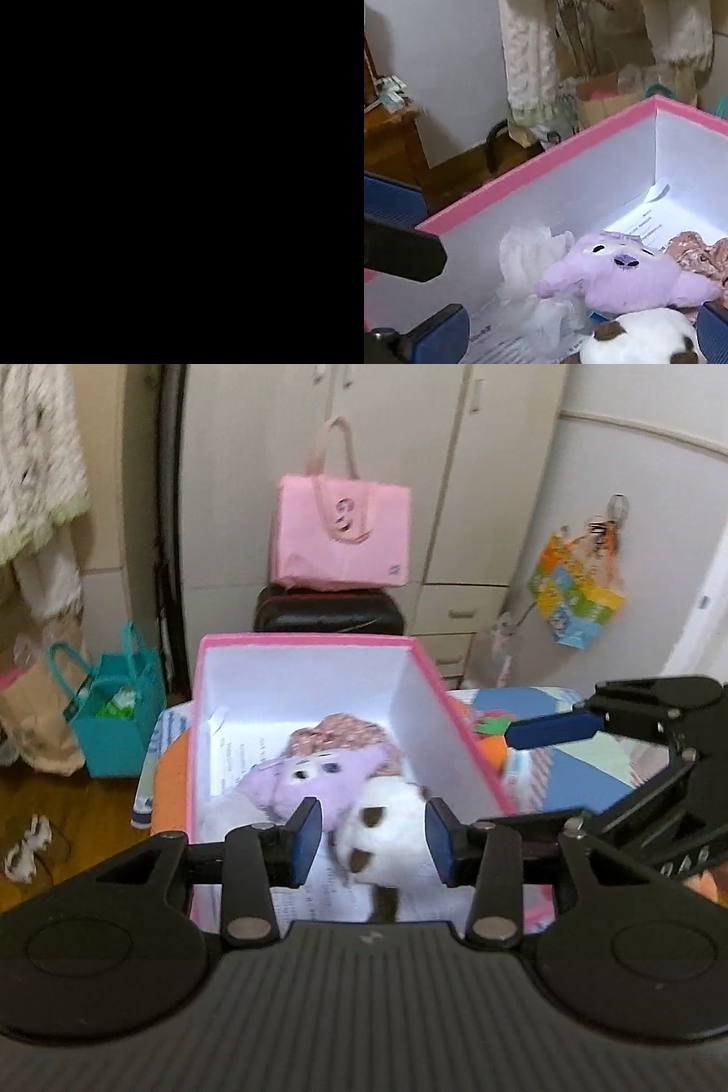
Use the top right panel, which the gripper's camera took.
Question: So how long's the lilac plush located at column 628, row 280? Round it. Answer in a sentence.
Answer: At full length, the lilac plush located at column 628, row 280 measures close to 10 cm.

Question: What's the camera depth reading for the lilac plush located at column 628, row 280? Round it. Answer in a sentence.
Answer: The photo places the lilac plush located at column 628, row 280 at a depth of 27 cm.

